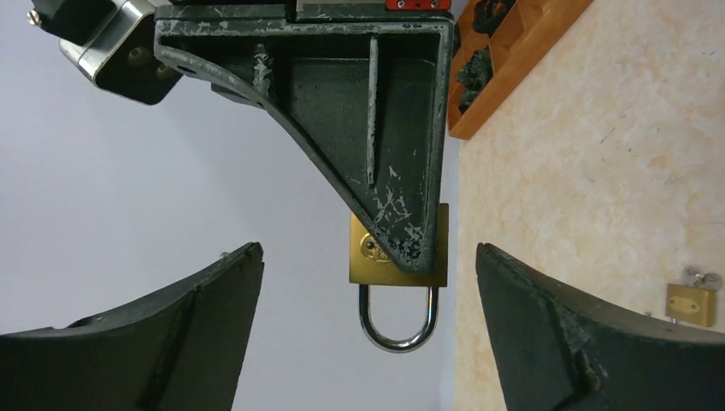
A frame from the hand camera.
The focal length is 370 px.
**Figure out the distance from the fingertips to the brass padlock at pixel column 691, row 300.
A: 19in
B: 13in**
B: 13in

